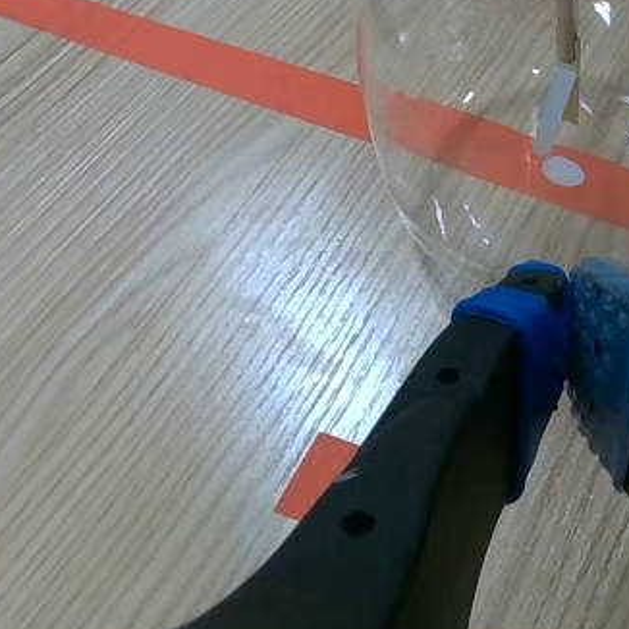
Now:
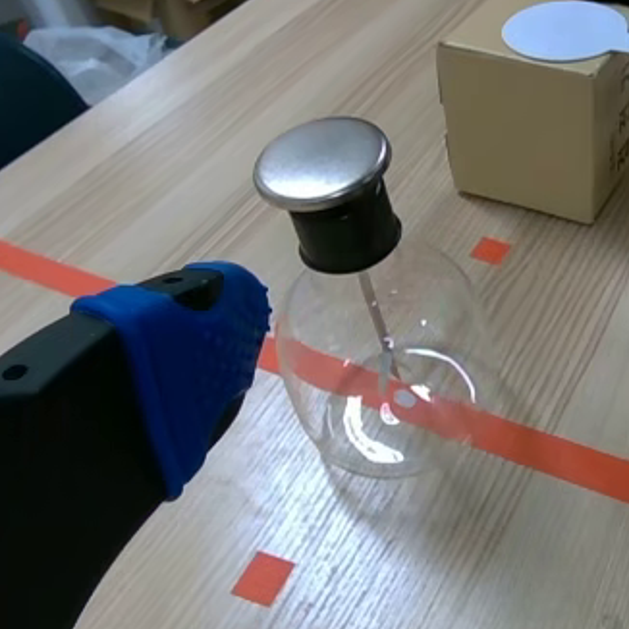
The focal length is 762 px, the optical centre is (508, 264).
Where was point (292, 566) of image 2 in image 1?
hidden
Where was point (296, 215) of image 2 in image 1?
out of view
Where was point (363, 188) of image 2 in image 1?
out of view
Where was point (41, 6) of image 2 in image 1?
out of view
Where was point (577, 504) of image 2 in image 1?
out of view
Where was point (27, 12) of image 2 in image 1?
out of view
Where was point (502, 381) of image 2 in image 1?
out of view
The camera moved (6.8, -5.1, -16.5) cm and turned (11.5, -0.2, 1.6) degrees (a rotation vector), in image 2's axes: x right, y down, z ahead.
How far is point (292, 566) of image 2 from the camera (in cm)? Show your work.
In image 1: hidden, so can't triangulate
Depth ≈ 32.2 cm
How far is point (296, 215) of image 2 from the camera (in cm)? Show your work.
In image 1: out of view, so can't triangulate
Depth ≈ 26.8 cm
